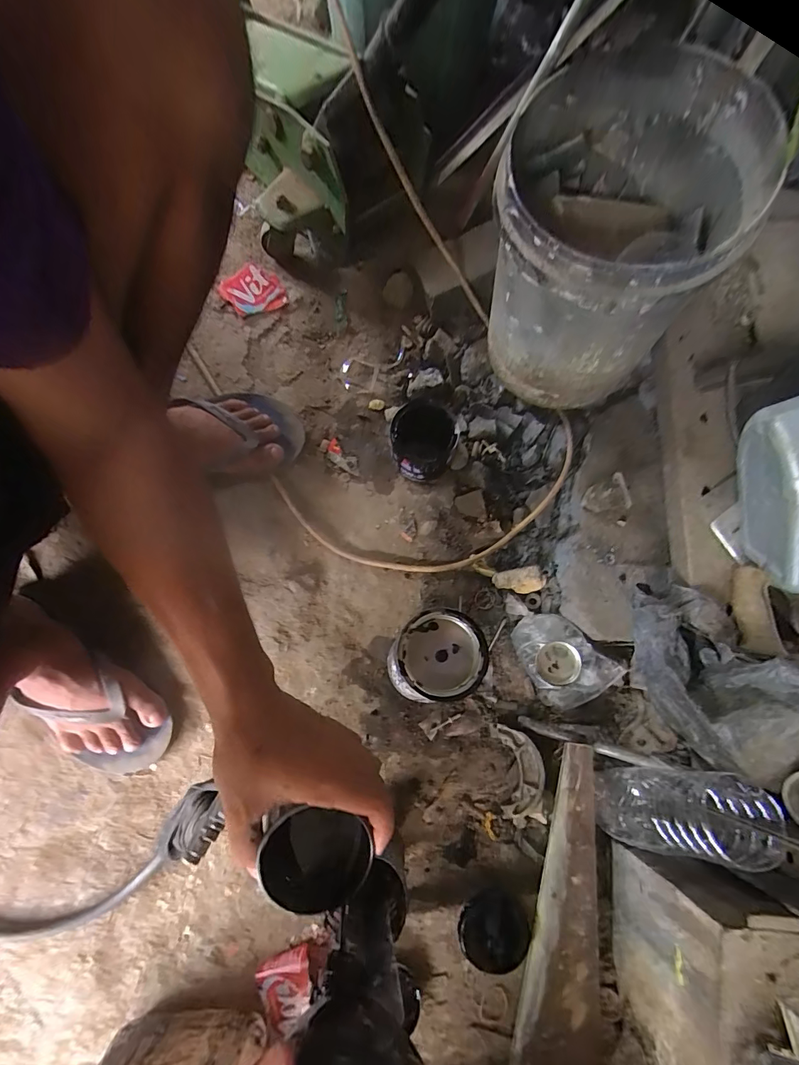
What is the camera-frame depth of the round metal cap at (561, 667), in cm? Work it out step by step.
Opposite edges: (534, 663), (582, 664)
Real span across the view ≈ 6.7 cm
Span in pixels = √((582 - 534)² + (664 - 663)²) = 48 px
Focal length ≈ 420 px
Distance from the camera = focal length × real span / span in pixels = 420 × 6.7 / 48 = 58.6 cm
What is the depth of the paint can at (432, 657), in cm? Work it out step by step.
Opposite edges: (387, 657), (489, 657)
Real span across the view ≈ 13.2 cm
Span in pixels = 489 - 387 = 102 px
Distance from the camera = focal length × real span / span in pixels = 420 × 13.2 / 102 = 54.4 cm
